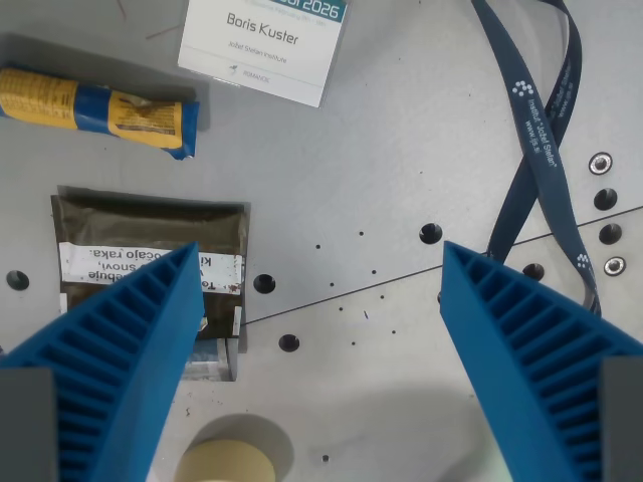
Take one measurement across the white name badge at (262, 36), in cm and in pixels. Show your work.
Real size ≈ 10.2 cm
Opposite edges: (186, 16), (333, 55)
Apparent size = √((333 − 186)² + (55 − 16)²) = 152 px
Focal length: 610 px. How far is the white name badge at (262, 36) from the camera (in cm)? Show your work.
Depth = focal length × real size ÷ apparent size = 610 × 10.2 ÷ 152 = 40.9 cm
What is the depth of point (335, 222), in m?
0.476
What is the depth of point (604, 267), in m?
0.496
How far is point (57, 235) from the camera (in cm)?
46.9
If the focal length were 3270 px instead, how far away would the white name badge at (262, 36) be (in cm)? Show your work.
Depth = focal length × real size ÷ apparent size = 3270 × 10.2 ÷ 152 = 219.4 cm
